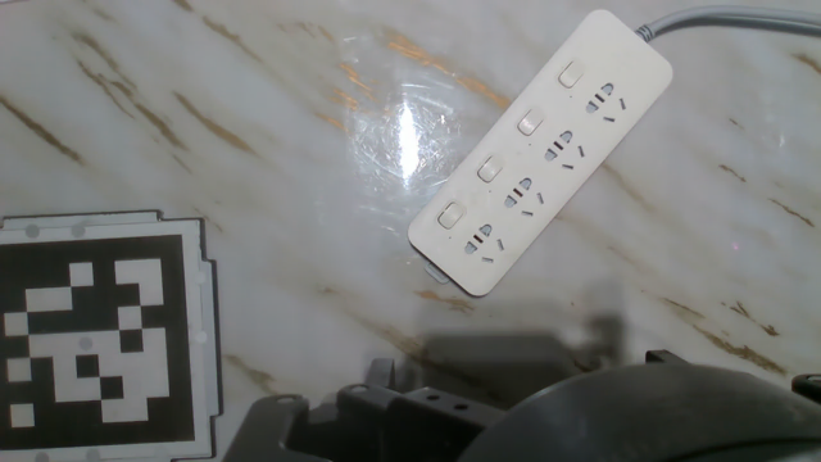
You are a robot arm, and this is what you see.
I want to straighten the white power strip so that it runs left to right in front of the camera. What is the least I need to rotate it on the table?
49 deg
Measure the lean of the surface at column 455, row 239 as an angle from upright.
89 deg
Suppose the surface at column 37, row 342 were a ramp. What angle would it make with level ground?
0 deg
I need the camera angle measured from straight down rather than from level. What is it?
1 deg
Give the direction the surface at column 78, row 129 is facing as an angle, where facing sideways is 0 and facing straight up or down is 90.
90 deg
